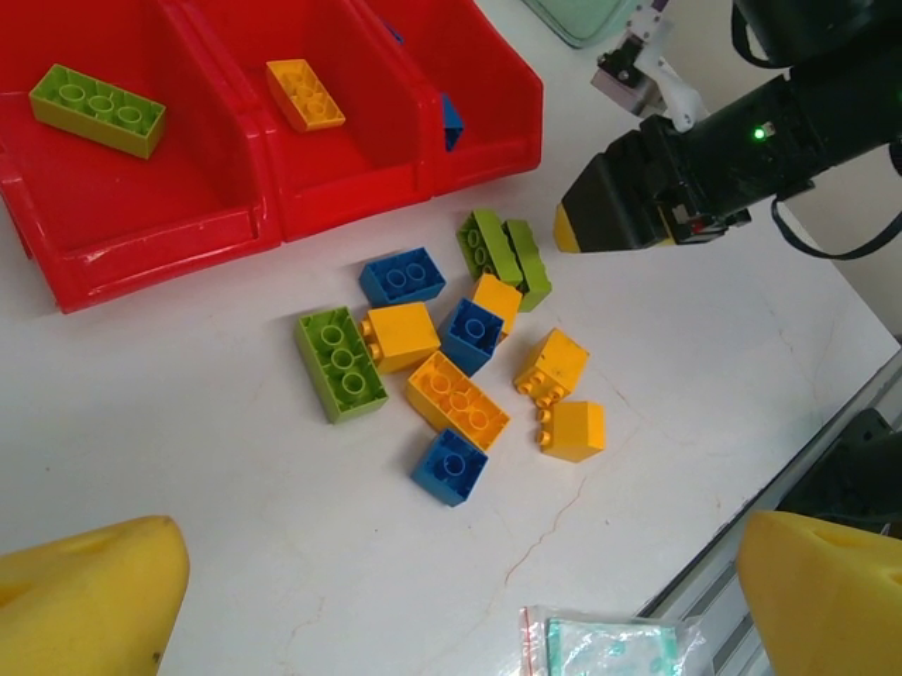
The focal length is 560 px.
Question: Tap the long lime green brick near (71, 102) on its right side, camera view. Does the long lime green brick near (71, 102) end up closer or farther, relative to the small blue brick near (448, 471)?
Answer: Farther

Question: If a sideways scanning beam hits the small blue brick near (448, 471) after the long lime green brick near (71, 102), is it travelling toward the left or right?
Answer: Right

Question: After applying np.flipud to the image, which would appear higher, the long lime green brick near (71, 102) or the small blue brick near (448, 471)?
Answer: The small blue brick

